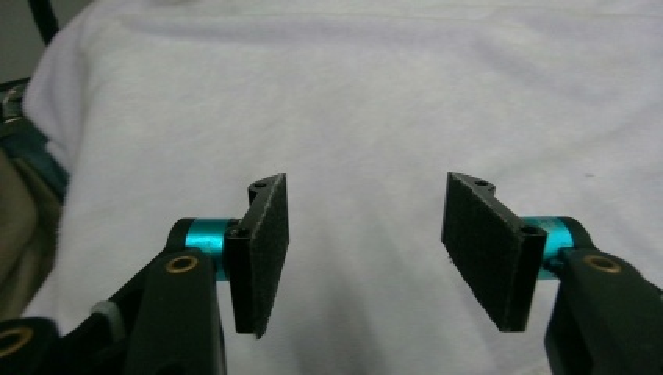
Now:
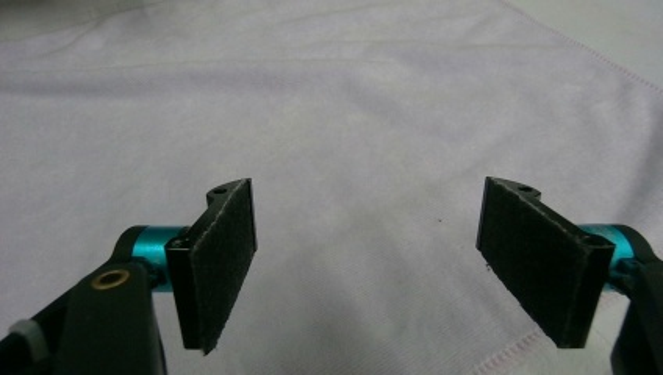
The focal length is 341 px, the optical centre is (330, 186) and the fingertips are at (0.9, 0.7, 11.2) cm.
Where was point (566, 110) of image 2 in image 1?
out of view
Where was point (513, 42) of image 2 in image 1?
[653, 13]
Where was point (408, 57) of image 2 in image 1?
[538, 22]
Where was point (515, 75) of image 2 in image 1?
[658, 46]
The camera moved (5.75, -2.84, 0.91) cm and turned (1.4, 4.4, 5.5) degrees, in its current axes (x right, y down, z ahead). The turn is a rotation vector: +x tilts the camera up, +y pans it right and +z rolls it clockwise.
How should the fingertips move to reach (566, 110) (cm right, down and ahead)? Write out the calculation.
Match in image 1: out of view, so can't triangulate
Depth ≈ 19.7 cm
Right of the camera ≈ 13.8 cm
Down from the camera ≈ -4.5 cm
From the fingertips = (right, down, depth) - fingertips = (13.8, -4.5, 19.7) - (0.9, 0.7, 11.2) = (12.9, -5.2, 8.5) cm
Would the fingertips close on that exact spot? no
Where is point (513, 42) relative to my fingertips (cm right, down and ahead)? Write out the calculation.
Match in image 1: (653, 13)
Lens distortion: small
Corrected for the turn = (653, 13) rotated by (-1.4, -4.4, -5.5) degrees = (587, 7)
Disparity in x = 587 - 513 = 74 px
Pixels from centre = 587 - 330 = 257 px
Depth = (focal length * move right - pixels from centre * move ahead) / disparity = (341 * 5.75 - 257 * 0.91) / 74 = (1960.75 - 233.87) / 74 = 1726.88 / 74 = 23.3 cm
Right of the camera ≈ 12.6 cm
Down from the camera ≈ -10.0 cm
From the fingertips = (right, down, depth) - fingertips = (12.6, -10.0, 23.3) - (0.9, 0.7, 11.2) = (11.7, -10.7, 12.1) cm
Would the fingertips close on that exact spot? no
